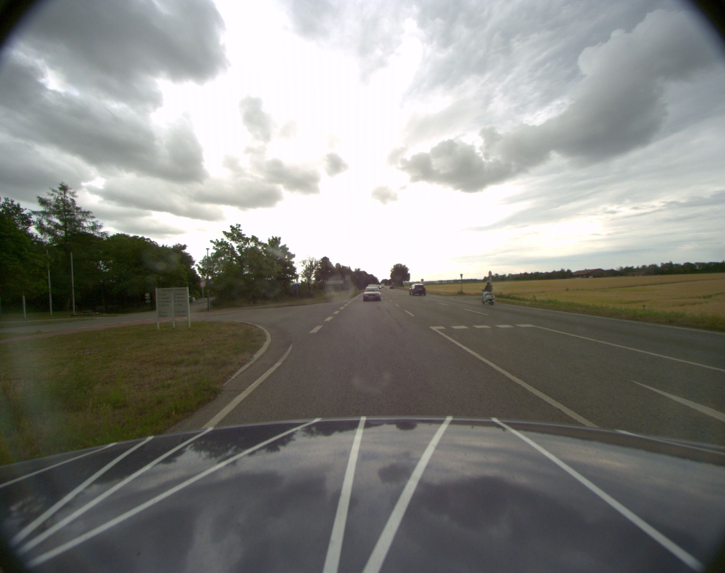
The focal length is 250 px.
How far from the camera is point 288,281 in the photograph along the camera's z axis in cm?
4287

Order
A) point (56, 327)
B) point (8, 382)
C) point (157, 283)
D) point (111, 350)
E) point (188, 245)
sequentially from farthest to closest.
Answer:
1. point (188, 245)
2. point (157, 283)
3. point (56, 327)
4. point (111, 350)
5. point (8, 382)

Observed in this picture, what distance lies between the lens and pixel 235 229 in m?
30.4

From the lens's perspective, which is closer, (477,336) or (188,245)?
(477,336)

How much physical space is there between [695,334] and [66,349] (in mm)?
18909

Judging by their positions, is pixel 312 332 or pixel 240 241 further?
pixel 240 241

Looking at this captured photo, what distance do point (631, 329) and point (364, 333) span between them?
889 cm

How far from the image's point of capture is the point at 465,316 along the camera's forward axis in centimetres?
1262

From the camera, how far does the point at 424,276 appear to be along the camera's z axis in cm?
5542

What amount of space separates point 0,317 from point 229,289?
782 inches

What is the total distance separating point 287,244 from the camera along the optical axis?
40038 millimetres

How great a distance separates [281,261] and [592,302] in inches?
1412

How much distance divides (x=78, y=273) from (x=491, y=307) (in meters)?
46.4

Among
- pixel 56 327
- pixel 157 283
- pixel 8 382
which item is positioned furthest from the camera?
pixel 157 283

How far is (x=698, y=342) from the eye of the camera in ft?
21.6

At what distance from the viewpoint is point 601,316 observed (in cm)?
1125

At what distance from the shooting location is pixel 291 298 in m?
41.1

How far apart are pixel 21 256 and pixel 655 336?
125 ft

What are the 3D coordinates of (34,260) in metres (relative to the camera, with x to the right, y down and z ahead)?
(-26.36, -2.31, 20.36)

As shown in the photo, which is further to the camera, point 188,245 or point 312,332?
point 188,245

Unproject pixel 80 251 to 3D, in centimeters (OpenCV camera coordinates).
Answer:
(-3348, -443, 3006)

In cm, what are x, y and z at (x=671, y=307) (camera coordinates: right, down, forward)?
(1790, 106, 1482)

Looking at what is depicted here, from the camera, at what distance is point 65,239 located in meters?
30.4
